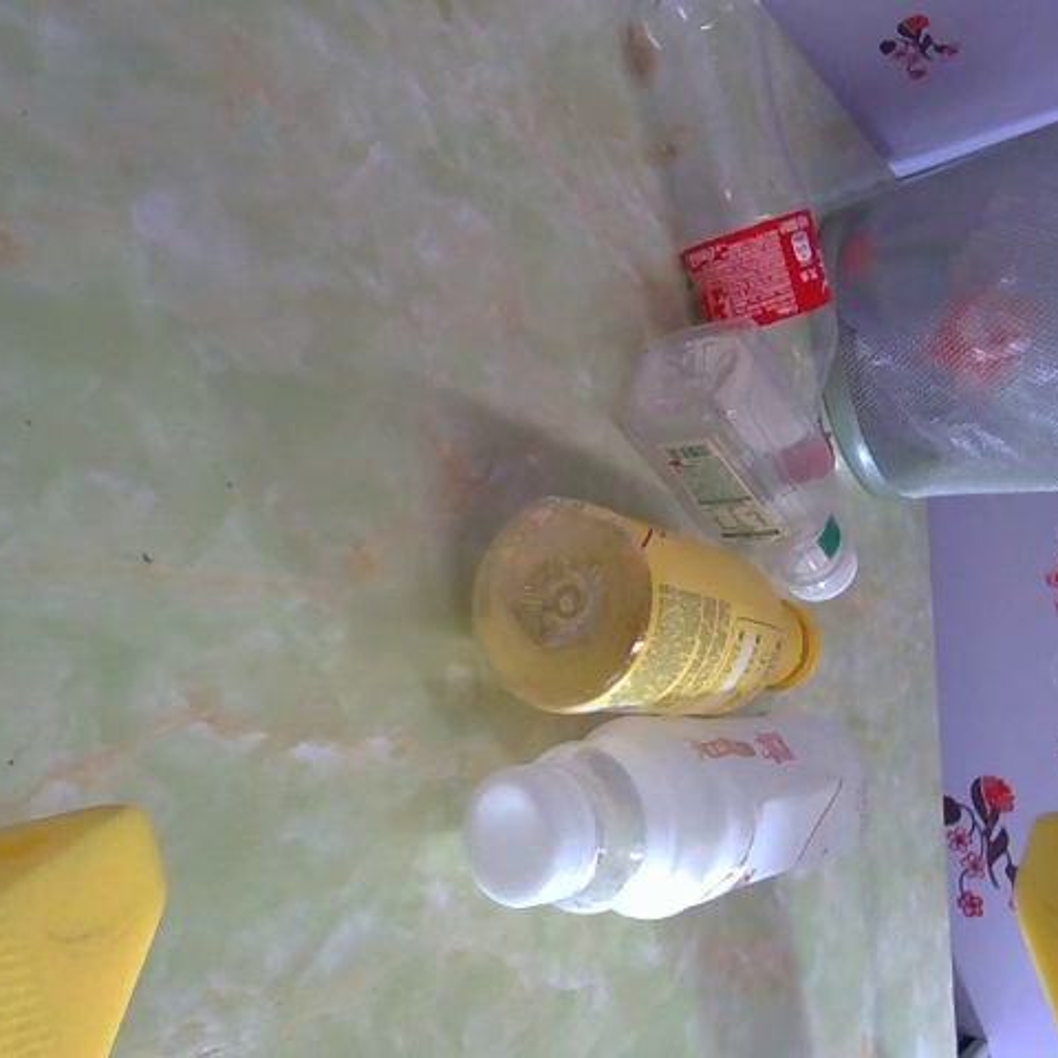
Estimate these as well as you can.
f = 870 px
[request] Suppose the image is mirrored top-to-bottom; is the red-labelled bottle at (x=754, y=265) then positioned lower in it than the white bottle at (x=677, y=816)?
[reply] Yes.
[request] With only the camera's flash lighting them and equally reflective surfaces, which should I tell someone will look brighter, the white bottle at (x=677, y=816) or the red-labelled bottle at (x=754, y=265)?
[reply] The white bottle.
[request] If the camera panned right, would the red-labelled bottle at (x=754, y=265)'s distance from the centre of the view grow?
[reply] No.
[request] Where would you grab the red-labelled bottle at (x=754, y=265), its left or right side, to pull it in toward the middle of the image?
[reply] Left.
